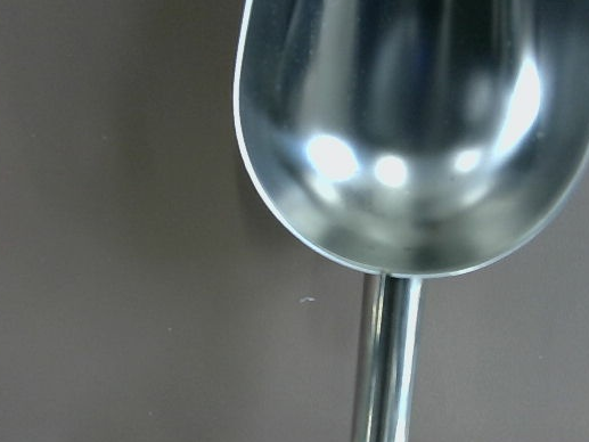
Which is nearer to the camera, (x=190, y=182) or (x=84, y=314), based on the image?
(x=190, y=182)

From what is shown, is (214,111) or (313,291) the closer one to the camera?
(214,111)

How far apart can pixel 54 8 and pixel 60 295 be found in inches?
4.26

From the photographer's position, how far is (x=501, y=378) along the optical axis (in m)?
0.213

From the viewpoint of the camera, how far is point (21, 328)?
8.59 inches

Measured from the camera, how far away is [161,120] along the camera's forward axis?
0.182 m

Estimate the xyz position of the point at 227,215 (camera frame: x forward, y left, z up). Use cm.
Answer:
(19.4, 2.5, 0.2)

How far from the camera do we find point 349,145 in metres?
0.136

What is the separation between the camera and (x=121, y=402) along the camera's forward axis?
0.229m

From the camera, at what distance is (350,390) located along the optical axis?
220 millimetres

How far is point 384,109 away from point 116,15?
0.314 ft

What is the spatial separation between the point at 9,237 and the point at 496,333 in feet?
0.629

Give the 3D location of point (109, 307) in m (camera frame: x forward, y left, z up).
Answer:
(0.211, 0.074, -0.034)

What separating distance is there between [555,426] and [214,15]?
209 mm

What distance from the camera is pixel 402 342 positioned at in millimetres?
158

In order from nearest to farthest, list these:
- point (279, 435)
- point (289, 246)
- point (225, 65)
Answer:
point (225, 65) < point (289, 246) < point (279, 435)

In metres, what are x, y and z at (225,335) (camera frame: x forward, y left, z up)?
(0.213, 0.028, -0.046)

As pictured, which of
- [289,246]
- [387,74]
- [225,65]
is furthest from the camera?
[289,246]

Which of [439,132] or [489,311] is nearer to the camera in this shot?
[439,132]

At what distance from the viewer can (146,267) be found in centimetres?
20.4

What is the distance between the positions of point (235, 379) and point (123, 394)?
5.0cm

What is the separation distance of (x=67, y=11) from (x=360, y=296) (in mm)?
143

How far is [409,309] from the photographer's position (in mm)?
157
